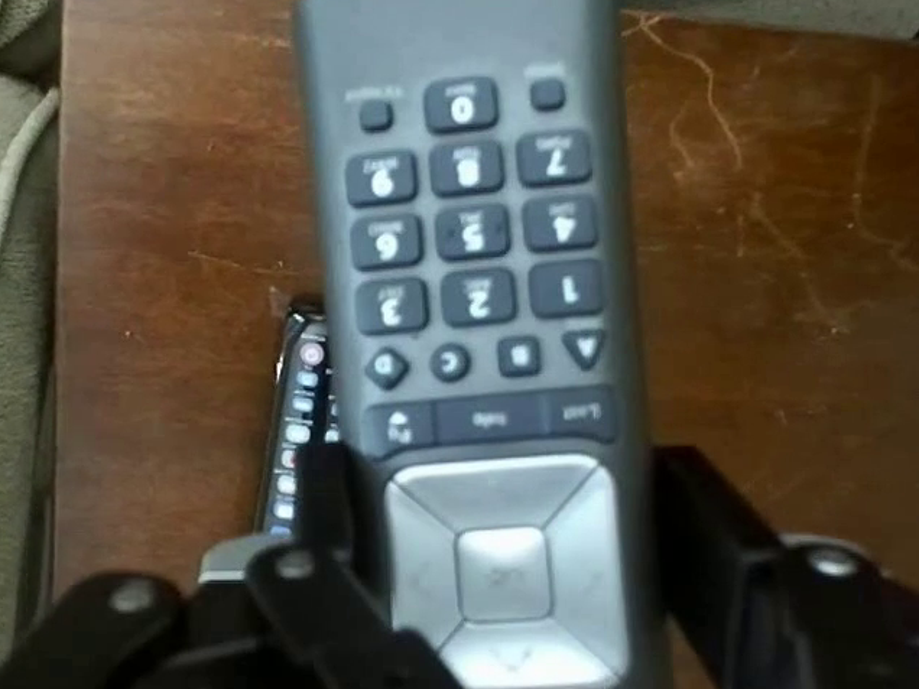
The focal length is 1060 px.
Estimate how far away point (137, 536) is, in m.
0.408
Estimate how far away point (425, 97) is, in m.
0.159
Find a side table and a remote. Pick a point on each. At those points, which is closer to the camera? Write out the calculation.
Side table: pixel (188, 136), depth: about 38.6 cm
Remote: pixel (477, 208), depth: about 15.8 cm
Depths: 15.8 < 38.6
Answer: remote
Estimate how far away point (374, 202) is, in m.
0.160
